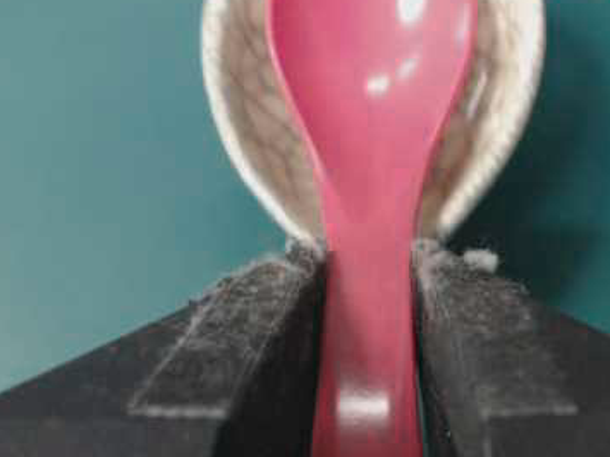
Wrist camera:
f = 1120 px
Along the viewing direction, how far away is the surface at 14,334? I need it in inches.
8.3 in.

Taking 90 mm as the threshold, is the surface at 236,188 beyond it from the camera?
Yes.

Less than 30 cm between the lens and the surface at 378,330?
Yes.

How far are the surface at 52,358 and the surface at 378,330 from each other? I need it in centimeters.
7.4 cm.

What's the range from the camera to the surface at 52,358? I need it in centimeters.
20.6 cm.

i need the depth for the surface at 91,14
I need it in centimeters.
25.3 cm.

